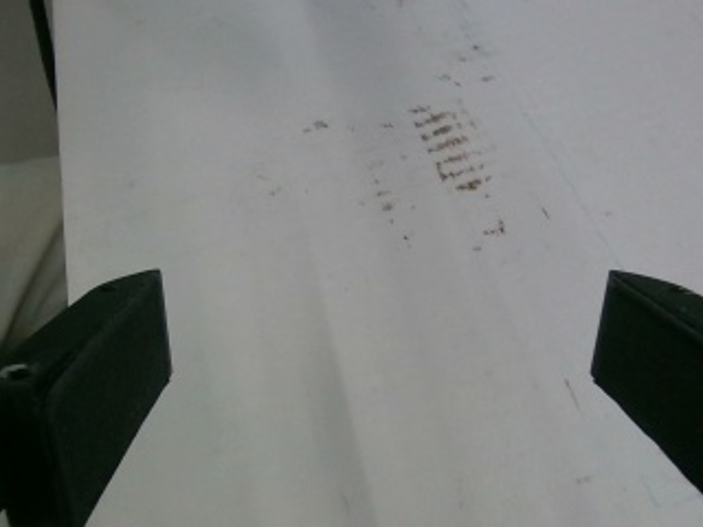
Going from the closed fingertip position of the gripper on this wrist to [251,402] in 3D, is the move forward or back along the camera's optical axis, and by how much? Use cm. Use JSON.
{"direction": "forward", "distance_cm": 11.8}

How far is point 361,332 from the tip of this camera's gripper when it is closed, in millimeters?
141

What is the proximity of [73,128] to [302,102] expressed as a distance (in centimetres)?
14.7

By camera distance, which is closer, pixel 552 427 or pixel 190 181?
pixel 552 427

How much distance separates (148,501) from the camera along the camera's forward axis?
0.688 feet

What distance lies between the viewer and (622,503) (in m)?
0.222

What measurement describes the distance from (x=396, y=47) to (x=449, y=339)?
0.219 m

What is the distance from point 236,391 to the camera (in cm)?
23.3

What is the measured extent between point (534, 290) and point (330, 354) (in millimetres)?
118

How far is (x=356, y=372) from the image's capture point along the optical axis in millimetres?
241

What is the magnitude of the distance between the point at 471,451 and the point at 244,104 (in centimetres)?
24.8

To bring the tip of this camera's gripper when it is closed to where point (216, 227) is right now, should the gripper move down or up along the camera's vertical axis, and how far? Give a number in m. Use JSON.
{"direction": "up", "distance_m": 0.027}

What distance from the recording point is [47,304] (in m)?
0.438

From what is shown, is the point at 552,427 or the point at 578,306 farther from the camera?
the point at 578,306

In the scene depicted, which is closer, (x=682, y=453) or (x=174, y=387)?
(x=682, y=453)

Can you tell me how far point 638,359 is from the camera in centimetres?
8.5

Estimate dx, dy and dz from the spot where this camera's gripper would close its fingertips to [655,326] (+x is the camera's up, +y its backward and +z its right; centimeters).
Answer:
(-0.4, 3.2, 4.5)

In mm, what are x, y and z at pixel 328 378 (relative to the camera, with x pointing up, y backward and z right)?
(-58, -238, -12)

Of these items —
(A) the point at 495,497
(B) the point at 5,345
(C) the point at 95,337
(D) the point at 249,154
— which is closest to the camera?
(C) the point at 95,337

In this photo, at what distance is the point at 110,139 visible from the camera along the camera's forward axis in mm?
295

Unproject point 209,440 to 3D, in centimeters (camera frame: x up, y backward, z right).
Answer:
(-8.3, -22.2, -6.7)

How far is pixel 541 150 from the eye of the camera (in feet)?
1.020

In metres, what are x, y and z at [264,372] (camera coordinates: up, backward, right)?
(-0.054, -0.238, -0.044)

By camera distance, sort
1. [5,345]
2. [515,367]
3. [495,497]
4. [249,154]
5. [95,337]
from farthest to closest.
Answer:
[5,345] → [249,154] → [515,367] → [495,497] → [95,337]

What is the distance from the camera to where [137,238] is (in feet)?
0.873

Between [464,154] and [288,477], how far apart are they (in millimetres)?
214

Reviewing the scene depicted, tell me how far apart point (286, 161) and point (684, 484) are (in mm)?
266
